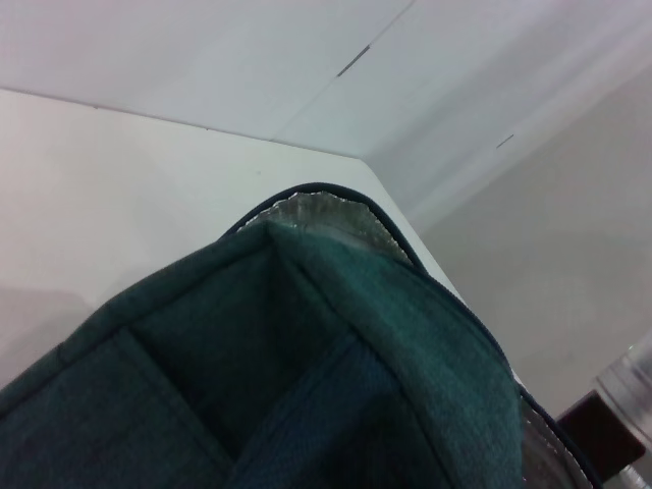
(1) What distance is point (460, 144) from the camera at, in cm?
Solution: It's about 111.2 centimeters away.
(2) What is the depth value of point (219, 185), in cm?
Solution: It's 56.9 centimeters away.
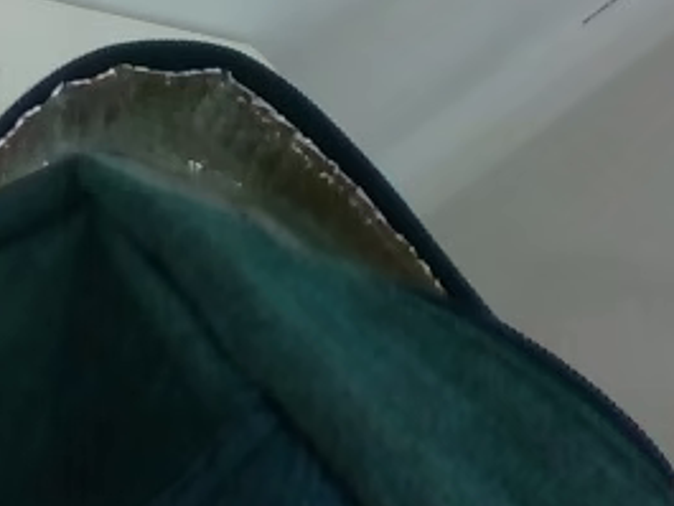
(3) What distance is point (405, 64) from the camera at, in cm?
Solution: It's about 113.4 centimeters away.
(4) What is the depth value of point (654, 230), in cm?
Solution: It's 163.0 centimeters away.
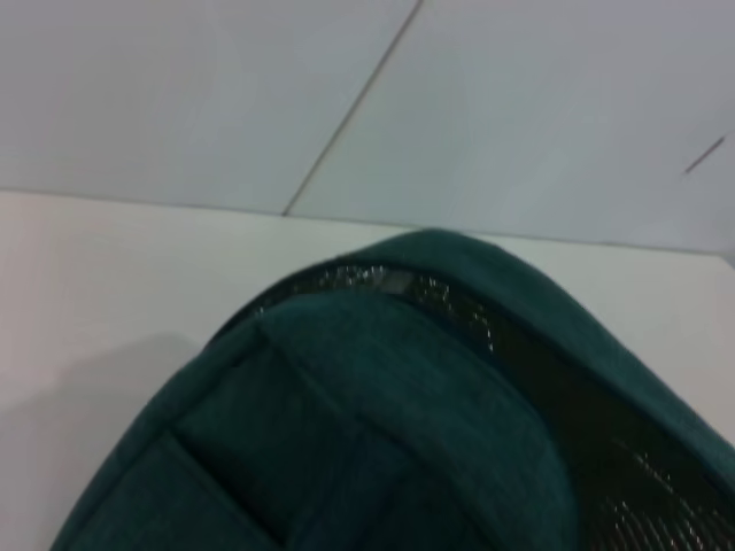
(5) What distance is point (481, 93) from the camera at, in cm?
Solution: It's about 44.8 centimeters away.
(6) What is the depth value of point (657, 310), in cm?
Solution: It's 72.3 centimeters away.
